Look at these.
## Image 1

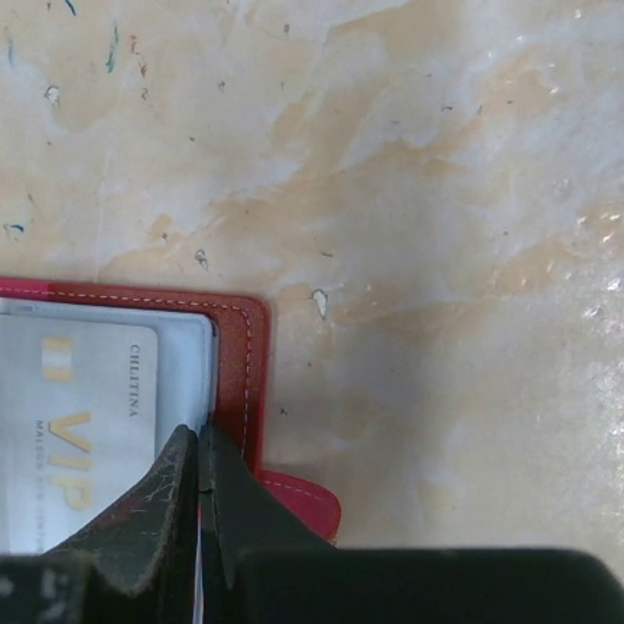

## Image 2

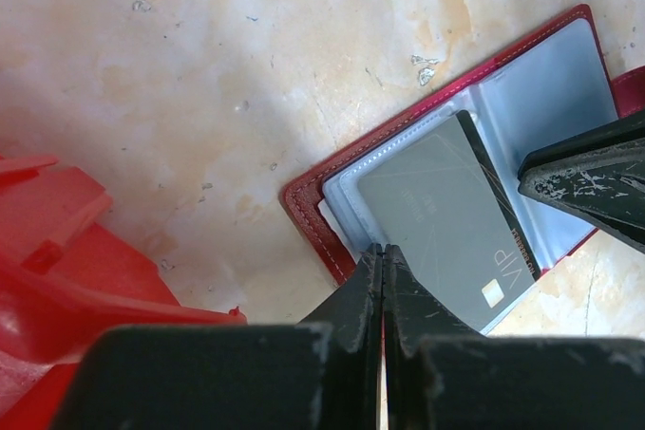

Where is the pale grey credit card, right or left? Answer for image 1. left
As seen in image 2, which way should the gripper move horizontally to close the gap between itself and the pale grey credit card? right
